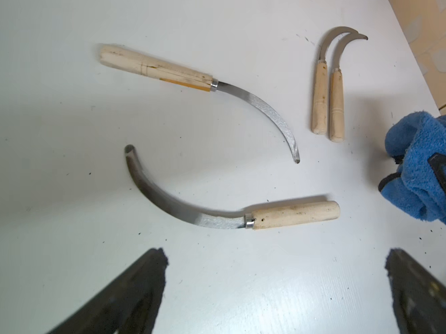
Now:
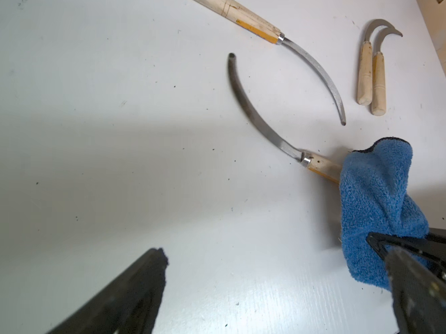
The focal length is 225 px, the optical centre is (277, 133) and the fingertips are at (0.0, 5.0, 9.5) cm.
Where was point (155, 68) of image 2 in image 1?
[64, 160]
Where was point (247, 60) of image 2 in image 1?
[176, 118]
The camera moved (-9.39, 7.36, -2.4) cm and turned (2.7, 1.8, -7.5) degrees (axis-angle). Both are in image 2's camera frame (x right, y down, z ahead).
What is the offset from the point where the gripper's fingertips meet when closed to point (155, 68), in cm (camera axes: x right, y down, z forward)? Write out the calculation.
Match in image 1: (64, 160)
Lens distortion: small
Corrected for the turn = (64, 160) rotated by (-2.7, -1.8, 7.5) degrees = (47, 142)
Shift in x = 47 - 155 = -108 px
Pixels from centre = 47 - 277 = -230 px
Depth = (focal length * move right - pixels from centre * move ahead) / shift = (225 * (-9.39) - (-230) * (-2.4)) / (-108) = (-2112.75 - 552) / (-108) = -2664.75 / (-108) = 24.7 cm
Right of the camera ≈ -13.4 cm
Down from the camera ≈ -6.6 cm
From the fingertips = (right, down, depth) - fingertips = (-13.4, -6.6, 24.7) - (0.0, 5.0, 9.5) = (-13.4, -11.6, 15.2) cm
Is that point where the fingertips would close? no
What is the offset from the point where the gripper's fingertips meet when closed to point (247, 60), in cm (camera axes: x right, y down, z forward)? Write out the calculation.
Match in image 1: (176, 118)
Lens distortion: small
Corrected for the turn = (176, 118) rotated by (-2.7, -1.8, 7.5) degrees = (170, 115)
Shift in x = 170 - 247 = -77 px
Pixels from centre = 170 - 277 = -107 px
Depth = (focal length * move right - pixels from centre * move ahead) / shift = (225 * (-9.39) - (-107) * (-2.4)) / (-77) = (-2112.75 - 256.8) / (-77) = -2369.55 / (-77) = 30.8 cm
Right of the camera ≈ -4.1 cm
Down from the camera ≈ -9.3 cm
From the fingertips = (right, down, depth) - fingertips = (-4.1, -9.3, 30.8) - (0.0, 5.0, 9.5) = (-4.1, -14.3, 21.3) cm
Is that point where the fingertips would close? no
